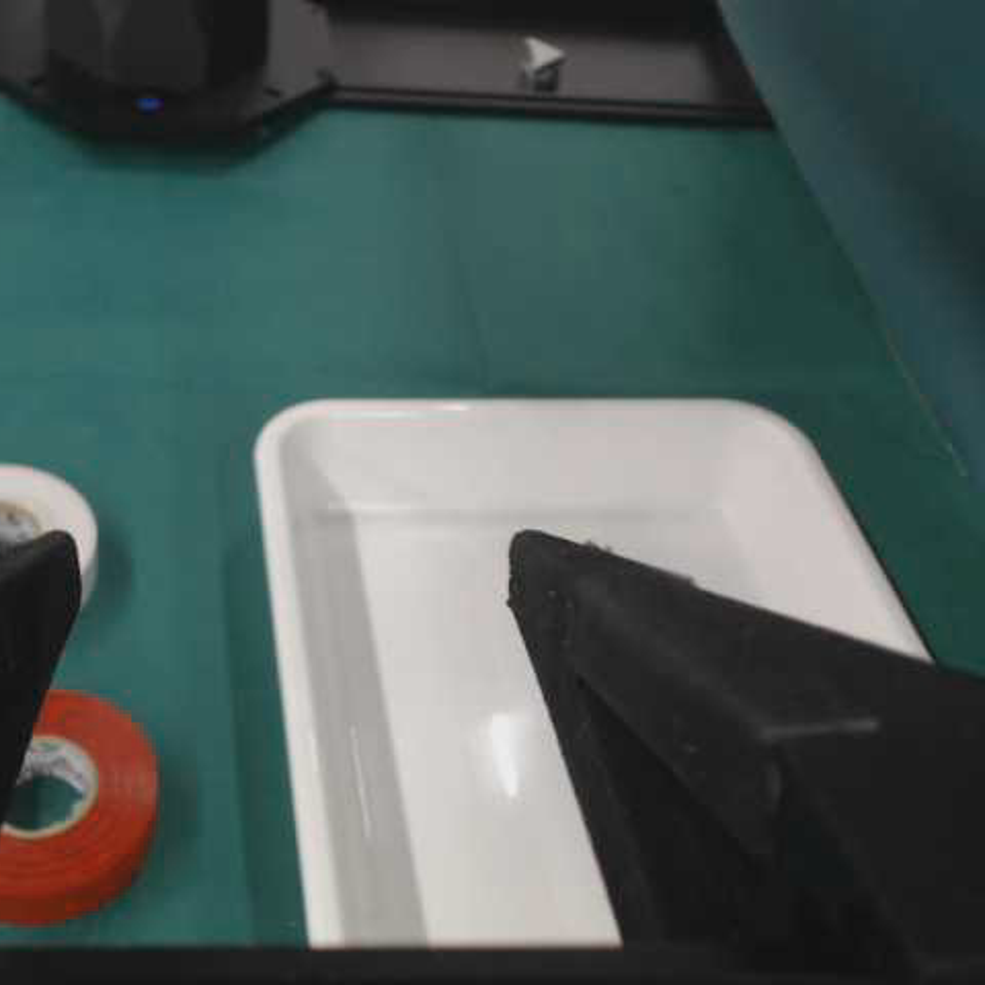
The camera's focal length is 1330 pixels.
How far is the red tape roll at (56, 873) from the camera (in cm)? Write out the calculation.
True span ≈ 6.9 cm
Edge pixels: (45, 924), (117, 710)
Span in pixels = √((117 - 45)² + (924 - 710)²) = 226 px
Depth = focal length × true span / span in pixels = 1330 × 6.9 / 226 = 40.6 cm
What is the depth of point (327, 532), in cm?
51.8
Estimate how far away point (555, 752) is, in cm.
45.3
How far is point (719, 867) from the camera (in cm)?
11.8
